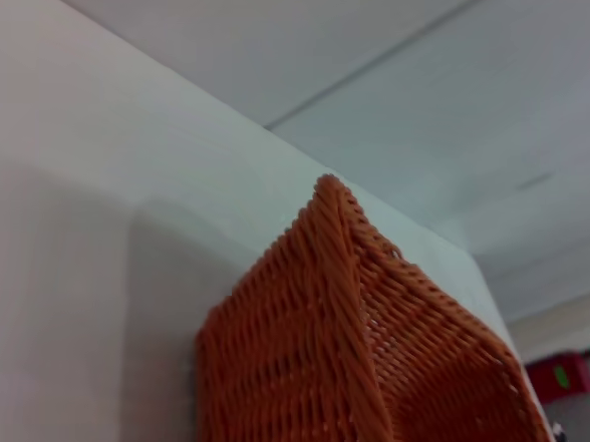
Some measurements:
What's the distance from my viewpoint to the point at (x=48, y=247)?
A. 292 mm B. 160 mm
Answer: A. 292 mm
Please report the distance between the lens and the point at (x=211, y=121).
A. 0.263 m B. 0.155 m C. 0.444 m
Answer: C. 0.444 m
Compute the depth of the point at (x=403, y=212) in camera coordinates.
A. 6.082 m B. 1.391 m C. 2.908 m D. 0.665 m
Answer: D. 0.665 m
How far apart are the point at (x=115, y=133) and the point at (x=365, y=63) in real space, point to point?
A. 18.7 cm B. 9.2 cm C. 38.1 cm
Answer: A. 18.7 cm
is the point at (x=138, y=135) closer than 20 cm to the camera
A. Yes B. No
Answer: B. No
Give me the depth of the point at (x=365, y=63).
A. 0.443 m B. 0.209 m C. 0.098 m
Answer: A. 0.443 m
